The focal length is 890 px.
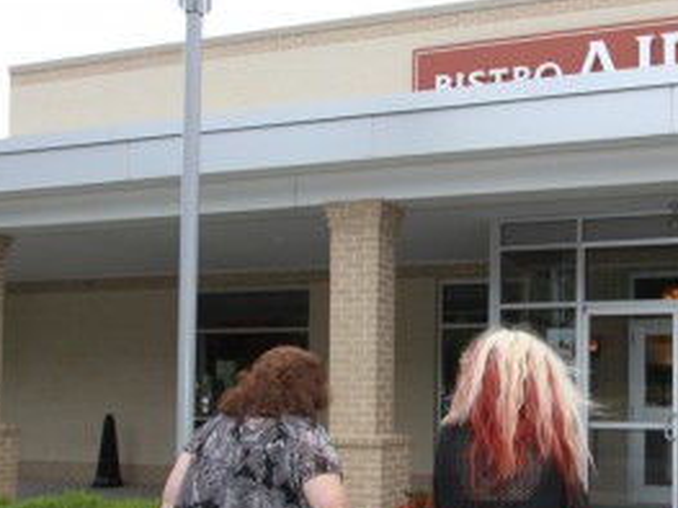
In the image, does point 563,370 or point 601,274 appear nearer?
point 563,370

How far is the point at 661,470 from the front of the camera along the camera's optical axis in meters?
8.41

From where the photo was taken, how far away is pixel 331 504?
3.05 m

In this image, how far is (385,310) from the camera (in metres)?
7.90

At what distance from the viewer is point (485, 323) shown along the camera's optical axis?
39.8 feet

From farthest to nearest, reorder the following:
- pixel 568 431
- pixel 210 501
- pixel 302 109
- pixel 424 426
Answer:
pixel 424 426
pixel 302 109
pixel 210 501
pixel 568 431

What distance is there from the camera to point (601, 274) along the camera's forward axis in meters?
8.91

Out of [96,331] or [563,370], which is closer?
[563,370]

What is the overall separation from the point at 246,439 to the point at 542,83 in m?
4.56

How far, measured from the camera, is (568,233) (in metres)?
9.12

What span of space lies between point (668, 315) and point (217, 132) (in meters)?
4.55

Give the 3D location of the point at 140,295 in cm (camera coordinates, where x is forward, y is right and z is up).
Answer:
(1579, -311, -75)

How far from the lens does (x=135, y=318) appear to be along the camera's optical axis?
15.8 metres

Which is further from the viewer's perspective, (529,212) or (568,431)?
(529,212)

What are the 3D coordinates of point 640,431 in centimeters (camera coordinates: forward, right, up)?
(855, 305, -180)

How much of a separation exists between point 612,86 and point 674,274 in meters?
2.69

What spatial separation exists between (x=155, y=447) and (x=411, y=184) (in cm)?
902

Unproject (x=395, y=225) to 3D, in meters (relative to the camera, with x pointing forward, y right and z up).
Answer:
(8.18, 0.54, 0.25)

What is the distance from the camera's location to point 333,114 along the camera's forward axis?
25.4 ft

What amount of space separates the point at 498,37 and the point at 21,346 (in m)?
10.1

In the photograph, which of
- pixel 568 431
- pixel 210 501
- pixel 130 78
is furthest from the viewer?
pixel 130 78

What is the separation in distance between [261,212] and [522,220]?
264 centimetres

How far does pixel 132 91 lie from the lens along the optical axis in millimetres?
15125
